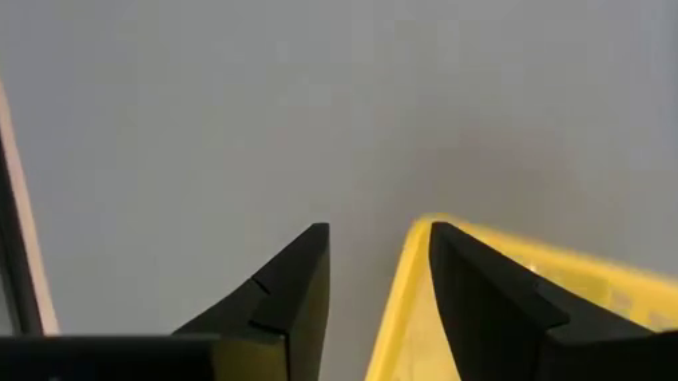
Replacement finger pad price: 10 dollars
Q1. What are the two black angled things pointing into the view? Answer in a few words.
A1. The gripper's fingers

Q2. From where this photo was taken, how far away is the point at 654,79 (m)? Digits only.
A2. 0.192

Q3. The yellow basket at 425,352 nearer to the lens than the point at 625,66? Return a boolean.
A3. false

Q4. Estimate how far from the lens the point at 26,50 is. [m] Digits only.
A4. 0.244

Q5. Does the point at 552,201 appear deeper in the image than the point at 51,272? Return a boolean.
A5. false

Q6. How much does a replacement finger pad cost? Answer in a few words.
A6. 10 dollars

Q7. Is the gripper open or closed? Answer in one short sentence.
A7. The gripper is open.

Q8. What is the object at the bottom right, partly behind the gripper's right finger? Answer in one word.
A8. Basket

